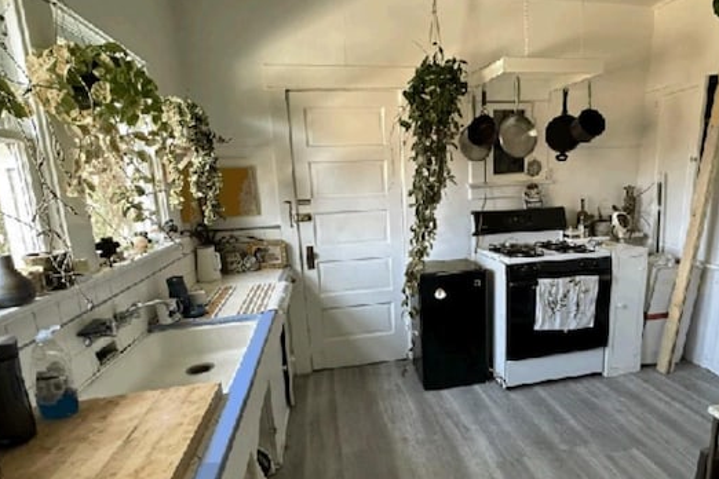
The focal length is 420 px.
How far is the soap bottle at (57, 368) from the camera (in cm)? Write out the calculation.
Edges: (43, 329), (61, 419)
Physical size ≈ 22.3 cm
Apparent size = √((61 − 43)² + (419 − 329)²) = 92 px
Distance = focal length × physical size / apparent size = 420 × 22.3 / 92 = 101.8 cm
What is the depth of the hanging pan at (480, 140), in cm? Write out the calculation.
Edges: (482, 112), (482, 161)
Physical size ≈ 35.3 cm
Apparent size = 161 − 112 = 49 px
Distance = focal length × physical size / apparent size = 420 × 35.3 / 49 = 302.6 cm
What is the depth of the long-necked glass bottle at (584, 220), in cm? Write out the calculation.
Edges: (583, 198), (583, 238)
Physical size ≈ 31.7 cm
Apparent size = 238 − 198 = 40 px
Distance = focal length × physical size / apparent size = 420 × 31.7 / 40 = 332.9 cm
